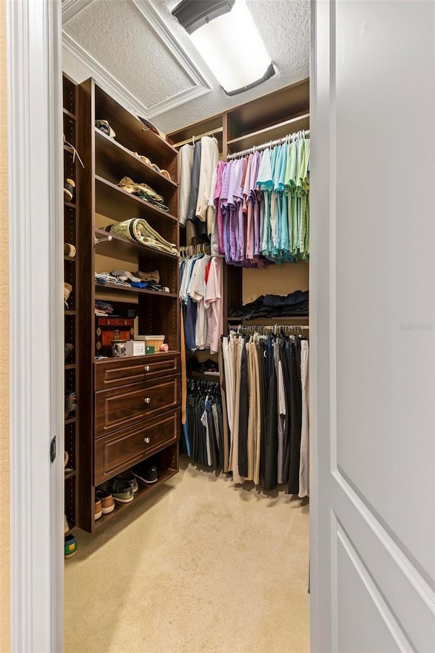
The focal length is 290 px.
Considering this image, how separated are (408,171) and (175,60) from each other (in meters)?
2.08

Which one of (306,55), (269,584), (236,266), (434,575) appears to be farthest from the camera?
(236,266)

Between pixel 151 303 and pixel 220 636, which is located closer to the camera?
pixel 220 636

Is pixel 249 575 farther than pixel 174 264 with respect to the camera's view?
No

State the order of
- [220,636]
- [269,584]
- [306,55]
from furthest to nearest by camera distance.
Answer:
[306,55] → [269,584] → [220,636]

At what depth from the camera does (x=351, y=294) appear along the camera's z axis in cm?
56

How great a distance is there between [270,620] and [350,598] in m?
0.82

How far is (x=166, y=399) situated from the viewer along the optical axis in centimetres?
203

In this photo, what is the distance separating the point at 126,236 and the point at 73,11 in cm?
111

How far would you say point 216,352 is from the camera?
2.51 meters

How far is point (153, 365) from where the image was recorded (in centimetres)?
191

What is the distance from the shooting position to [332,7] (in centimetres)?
65

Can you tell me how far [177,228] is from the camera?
2.24m

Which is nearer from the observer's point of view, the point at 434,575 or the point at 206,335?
the point at 434,575

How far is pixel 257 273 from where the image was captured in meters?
2.57

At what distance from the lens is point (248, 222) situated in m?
2.11

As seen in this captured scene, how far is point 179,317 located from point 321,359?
1.59m

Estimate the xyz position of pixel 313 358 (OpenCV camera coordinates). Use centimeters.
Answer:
(27, 9, 81)

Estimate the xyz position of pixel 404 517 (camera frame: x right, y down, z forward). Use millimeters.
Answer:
(249, 256, 389)

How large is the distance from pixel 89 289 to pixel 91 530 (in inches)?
49.5

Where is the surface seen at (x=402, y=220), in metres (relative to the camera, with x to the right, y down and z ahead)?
(0.25, -0.14, 0.39)

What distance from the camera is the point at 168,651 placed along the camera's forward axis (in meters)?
1.02

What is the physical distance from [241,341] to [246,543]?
1208 millimetres
